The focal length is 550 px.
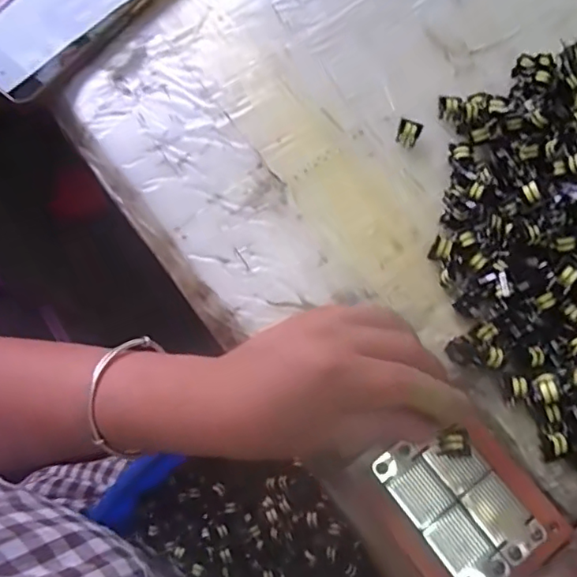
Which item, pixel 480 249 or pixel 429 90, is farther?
pixel 429 90

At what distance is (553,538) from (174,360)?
21.3 centimetres

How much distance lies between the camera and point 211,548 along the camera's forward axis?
1.373ft

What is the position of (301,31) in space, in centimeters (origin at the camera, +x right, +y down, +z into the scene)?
(0.9, -18.0, 40.0)

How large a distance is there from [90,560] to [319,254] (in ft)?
0.65

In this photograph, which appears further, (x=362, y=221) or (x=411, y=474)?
(x=362, y=221)

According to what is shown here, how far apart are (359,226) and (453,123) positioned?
97mm

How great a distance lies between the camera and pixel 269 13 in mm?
405

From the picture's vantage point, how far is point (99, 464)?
0.52 meters

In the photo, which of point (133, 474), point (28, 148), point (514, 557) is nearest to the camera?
point (514, 557)

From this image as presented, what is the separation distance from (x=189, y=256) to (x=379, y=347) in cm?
14.1

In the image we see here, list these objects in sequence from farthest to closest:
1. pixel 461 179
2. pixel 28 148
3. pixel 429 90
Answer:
pixel 28 148 > pixel 429 90 > pixel 461 179

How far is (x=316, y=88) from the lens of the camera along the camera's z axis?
1.240 ft

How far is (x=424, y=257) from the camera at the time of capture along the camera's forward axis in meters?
0.33

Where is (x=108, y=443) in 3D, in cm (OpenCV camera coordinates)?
(-9.3, 8.1, 28.3)

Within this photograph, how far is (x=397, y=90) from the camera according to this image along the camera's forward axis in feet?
1.24

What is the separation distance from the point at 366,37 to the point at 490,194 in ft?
0.50

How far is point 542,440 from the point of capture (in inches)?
11.08

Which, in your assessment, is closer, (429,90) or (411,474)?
(411,474)

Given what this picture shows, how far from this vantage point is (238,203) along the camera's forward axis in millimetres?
348

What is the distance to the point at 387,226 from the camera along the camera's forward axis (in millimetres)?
338

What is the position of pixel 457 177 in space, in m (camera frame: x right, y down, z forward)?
(0.103, -0.067, 0.341)

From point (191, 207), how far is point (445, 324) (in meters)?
0.17
